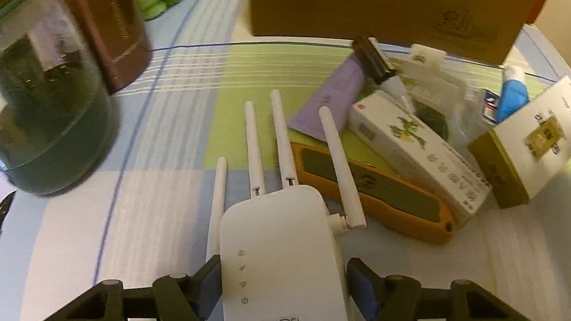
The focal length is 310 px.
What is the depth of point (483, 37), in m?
0.289
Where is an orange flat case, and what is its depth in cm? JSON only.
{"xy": [373, 190], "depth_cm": 20.1}
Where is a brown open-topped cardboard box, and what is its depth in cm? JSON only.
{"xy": [377, 4], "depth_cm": 27.5}
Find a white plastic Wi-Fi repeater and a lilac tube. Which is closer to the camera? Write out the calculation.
White plastic Wi-Fi repeater: pixel (283, 276), depth ≈ 12.6 cm
Lilac tube: pixel (328, 95), depth ≈ 25.4 cm
Comparison: 12.6 < 25.4
Answer: white plastic Wi-Fi repeater
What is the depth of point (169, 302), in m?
0.080
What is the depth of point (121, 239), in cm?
19.9
